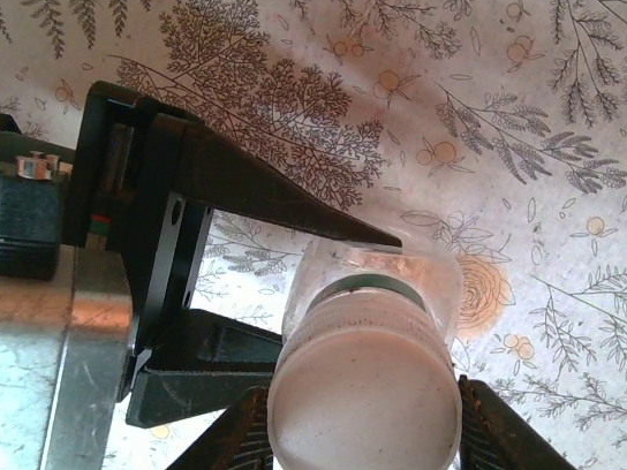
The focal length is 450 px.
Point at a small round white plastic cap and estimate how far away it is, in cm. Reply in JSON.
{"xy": [365, 402], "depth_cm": 8.5}
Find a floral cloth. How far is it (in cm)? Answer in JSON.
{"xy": [516, 120], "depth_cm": 23.1}
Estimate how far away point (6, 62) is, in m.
0.248
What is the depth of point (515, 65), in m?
0.227
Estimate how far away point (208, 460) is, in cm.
6.3
